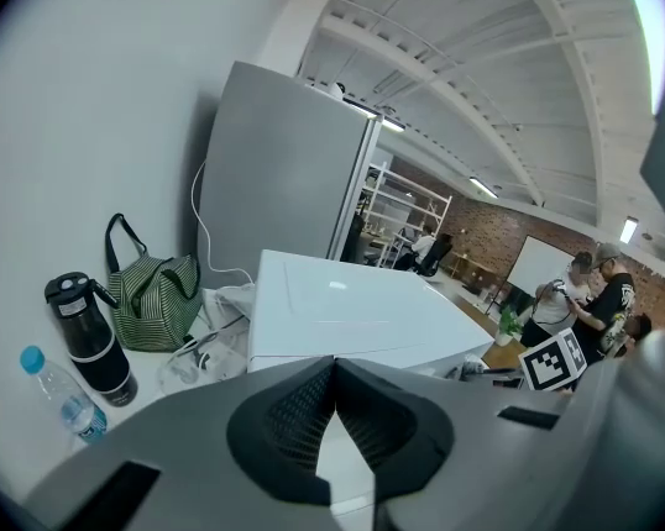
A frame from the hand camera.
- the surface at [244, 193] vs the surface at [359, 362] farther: the surface at [244, 193]
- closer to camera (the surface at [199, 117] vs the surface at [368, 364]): the surface at [368, 364]
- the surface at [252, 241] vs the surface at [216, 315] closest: the surface at [216, 315]
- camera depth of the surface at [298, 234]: 67.0 cm
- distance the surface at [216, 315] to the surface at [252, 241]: 27.9 cm
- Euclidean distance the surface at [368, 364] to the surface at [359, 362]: 0.6 cm
